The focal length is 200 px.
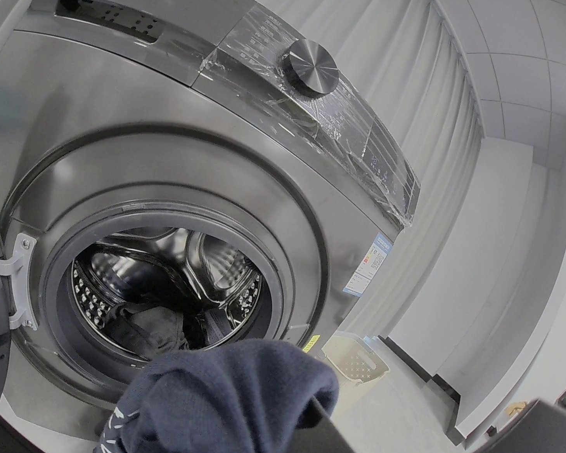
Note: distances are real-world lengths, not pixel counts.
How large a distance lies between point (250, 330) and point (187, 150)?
29.2cm

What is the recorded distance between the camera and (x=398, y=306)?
76.14 inches

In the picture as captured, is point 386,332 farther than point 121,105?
Yes

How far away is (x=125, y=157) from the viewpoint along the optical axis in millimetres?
135

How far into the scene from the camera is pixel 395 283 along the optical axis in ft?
5.353

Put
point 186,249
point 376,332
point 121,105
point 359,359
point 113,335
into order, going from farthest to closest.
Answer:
point 376,332, point 359,359, point 186,249, point 113,335, point 121,105

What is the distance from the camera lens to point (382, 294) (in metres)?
1.576

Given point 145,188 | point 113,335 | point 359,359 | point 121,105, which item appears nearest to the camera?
point 121,105

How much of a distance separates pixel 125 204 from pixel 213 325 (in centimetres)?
41.2

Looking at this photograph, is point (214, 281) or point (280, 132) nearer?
point (280, 132)

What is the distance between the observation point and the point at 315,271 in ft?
0.902

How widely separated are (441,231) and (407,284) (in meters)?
0.650

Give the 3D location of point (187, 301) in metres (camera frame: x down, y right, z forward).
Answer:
(0.210, -0.266, 0.500)

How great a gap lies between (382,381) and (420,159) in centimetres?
161.1

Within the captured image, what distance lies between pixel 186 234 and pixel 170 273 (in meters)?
0.119

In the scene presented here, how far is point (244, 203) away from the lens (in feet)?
0.659

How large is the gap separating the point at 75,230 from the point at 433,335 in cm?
262.4

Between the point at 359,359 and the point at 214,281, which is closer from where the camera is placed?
the point at 214,281

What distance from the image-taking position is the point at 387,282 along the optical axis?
1540 mm

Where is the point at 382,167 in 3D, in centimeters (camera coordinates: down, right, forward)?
(-8.1, 13.4, 25.7)

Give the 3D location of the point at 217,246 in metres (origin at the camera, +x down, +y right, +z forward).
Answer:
(0.050, -0.170, 0.501)

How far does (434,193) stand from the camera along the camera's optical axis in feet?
4.763

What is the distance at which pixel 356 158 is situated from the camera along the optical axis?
0.227 meters
